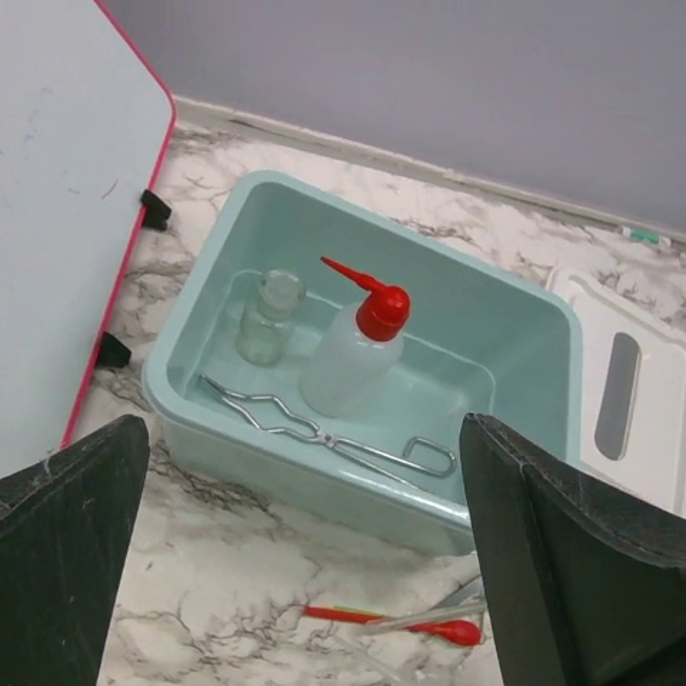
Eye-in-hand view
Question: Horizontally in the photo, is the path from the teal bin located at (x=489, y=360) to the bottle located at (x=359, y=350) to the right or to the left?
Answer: left

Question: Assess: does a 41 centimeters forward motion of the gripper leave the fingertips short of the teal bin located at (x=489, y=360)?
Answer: No

